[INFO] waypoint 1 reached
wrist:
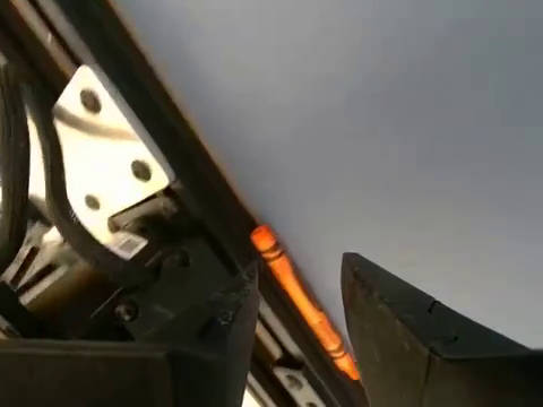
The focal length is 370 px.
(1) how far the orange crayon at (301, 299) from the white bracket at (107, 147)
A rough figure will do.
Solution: 98 millimeters.
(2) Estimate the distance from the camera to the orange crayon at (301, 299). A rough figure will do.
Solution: 155 millimeters.
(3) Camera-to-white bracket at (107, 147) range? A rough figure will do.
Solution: 132 millimeters.
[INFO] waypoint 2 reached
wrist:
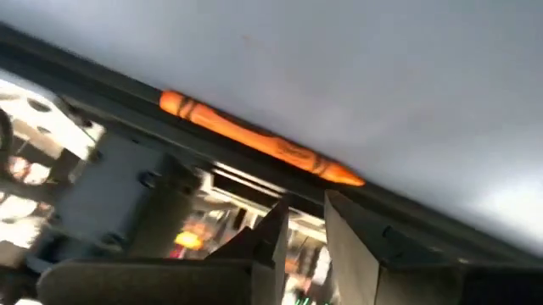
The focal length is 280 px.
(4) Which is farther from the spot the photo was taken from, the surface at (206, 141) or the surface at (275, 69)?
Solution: The surface at (206, 141).
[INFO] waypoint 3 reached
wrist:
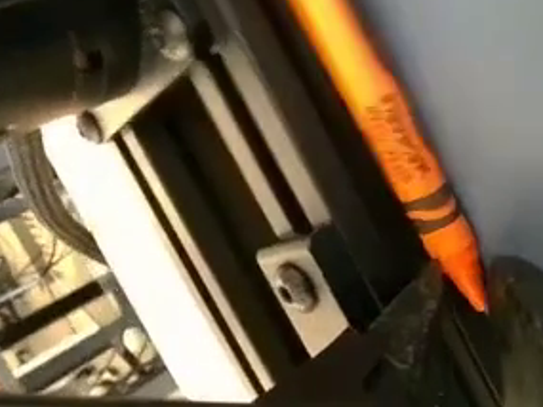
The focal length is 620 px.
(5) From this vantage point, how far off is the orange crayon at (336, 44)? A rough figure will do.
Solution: 88 millimeters.
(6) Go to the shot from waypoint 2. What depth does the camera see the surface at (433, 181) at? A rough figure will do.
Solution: 93 millimeters.
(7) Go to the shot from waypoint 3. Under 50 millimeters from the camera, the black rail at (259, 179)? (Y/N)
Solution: N.
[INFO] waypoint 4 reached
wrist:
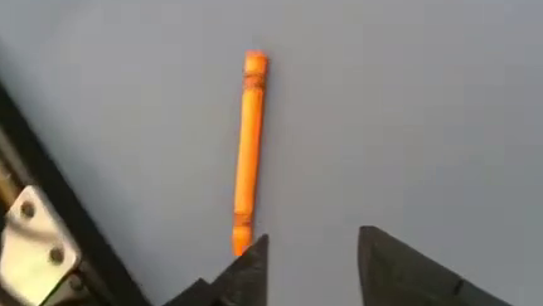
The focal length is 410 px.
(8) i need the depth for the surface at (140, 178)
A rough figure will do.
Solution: 201 millimeters.
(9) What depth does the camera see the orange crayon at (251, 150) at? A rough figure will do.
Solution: 172 millimeters.
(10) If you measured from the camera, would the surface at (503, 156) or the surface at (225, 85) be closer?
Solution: The surface at (503, 156).
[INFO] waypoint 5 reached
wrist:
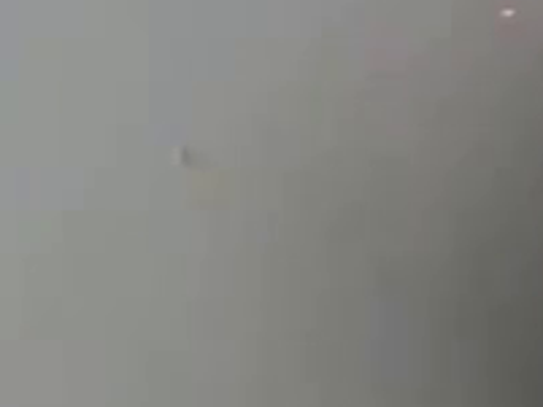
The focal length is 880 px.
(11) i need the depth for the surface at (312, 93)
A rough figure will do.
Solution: 88 millimeters.
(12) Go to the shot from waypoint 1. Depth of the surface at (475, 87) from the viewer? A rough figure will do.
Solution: 86 millimeters.
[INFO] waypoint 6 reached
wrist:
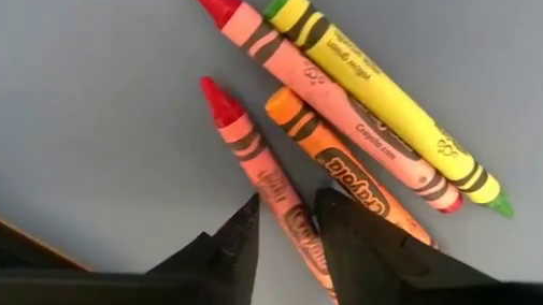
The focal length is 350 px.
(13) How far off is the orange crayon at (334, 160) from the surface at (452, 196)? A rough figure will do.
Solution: 34 millimeters.
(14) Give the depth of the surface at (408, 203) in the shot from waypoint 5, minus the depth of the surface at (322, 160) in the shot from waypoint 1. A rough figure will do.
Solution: -30 millimeters.
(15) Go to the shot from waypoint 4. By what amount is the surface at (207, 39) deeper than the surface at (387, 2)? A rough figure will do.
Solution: 30 millimeters.
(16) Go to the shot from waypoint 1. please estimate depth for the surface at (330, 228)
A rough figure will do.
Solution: 131 millimeters.
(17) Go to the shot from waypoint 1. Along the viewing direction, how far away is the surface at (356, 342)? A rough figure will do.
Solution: 91 millimeters.
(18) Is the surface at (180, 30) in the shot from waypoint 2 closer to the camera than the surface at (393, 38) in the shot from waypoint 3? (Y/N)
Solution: Y.
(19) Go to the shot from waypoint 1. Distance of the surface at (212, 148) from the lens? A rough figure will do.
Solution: 136 millimeters.
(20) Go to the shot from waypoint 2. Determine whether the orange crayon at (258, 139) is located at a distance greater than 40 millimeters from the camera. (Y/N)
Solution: Y.
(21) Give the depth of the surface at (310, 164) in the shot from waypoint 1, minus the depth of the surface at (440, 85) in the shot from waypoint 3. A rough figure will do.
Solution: 37 millimeters.
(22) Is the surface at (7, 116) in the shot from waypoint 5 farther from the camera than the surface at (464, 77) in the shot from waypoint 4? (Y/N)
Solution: N.
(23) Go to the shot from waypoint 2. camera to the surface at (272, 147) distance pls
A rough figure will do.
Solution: 101 millimeters.
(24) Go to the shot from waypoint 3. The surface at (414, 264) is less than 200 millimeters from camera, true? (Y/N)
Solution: Y.
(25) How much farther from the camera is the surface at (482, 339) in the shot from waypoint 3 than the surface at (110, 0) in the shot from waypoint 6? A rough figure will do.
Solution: 27 millimeters.
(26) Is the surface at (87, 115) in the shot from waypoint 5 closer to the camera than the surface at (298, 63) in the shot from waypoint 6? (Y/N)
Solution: N.
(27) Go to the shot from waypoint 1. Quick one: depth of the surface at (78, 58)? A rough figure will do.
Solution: 118 millimeters.
